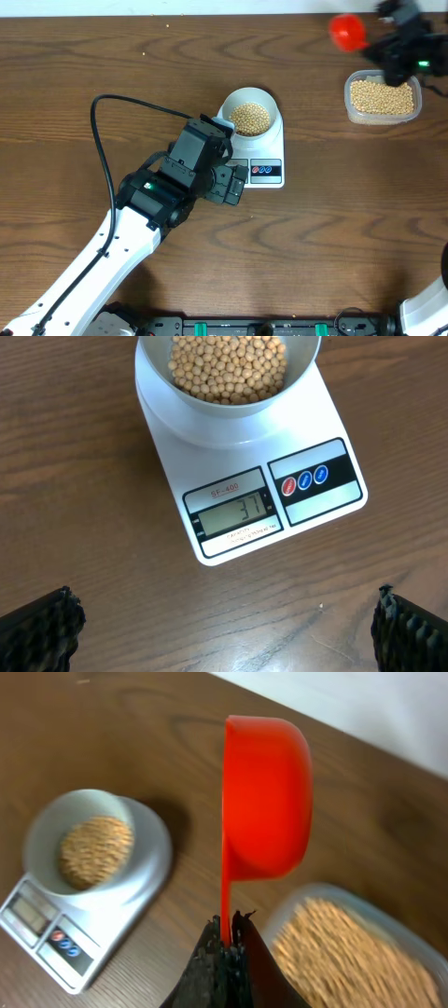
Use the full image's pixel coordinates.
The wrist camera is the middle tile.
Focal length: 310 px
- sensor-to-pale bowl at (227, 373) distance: 0.224 m
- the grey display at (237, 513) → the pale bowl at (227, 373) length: 0.106 m
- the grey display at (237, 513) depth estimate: 0.248 m
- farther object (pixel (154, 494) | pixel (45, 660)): Pixel (154, 494)
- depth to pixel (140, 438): 0.269 m
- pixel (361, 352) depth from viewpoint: 0.295 m
